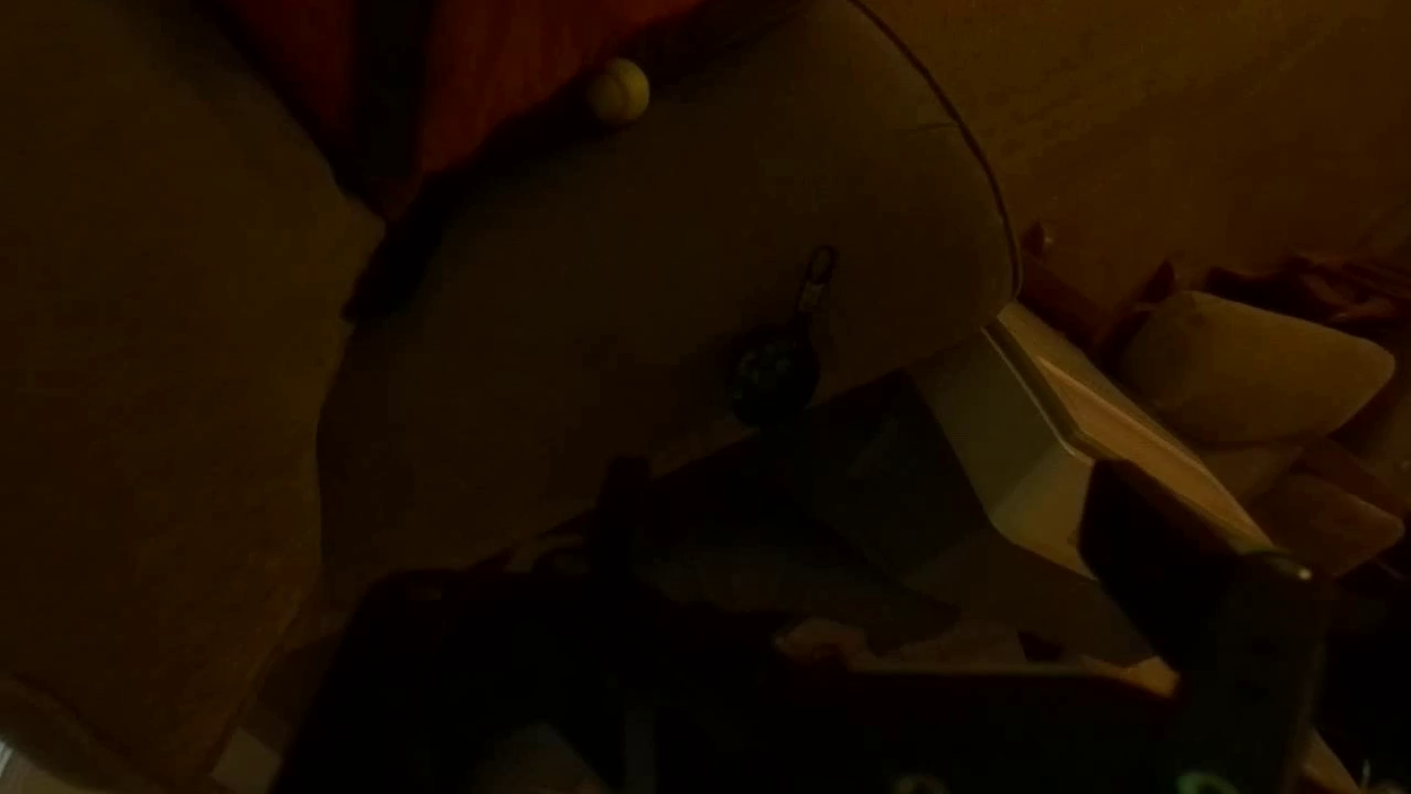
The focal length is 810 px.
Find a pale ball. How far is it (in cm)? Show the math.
Pixel: (618, 92)
Opposite edges: (596, 117), (642, 70)
Size in pixels = √((642 - 596)² + (117 - 70)²) = 66 px
Actual size ≈ 6.2 cm
Depth = focal length × actual size / size in pixels = 810 × 6.2 / 66 = 76.1 cm
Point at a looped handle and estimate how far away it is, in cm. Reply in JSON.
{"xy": [819, 270], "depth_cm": 70.1}
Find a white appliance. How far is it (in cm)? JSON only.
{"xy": [1013, 442], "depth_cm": 79.9}
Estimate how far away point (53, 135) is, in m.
0.475
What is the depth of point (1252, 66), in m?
1.514
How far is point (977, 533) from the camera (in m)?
0.801
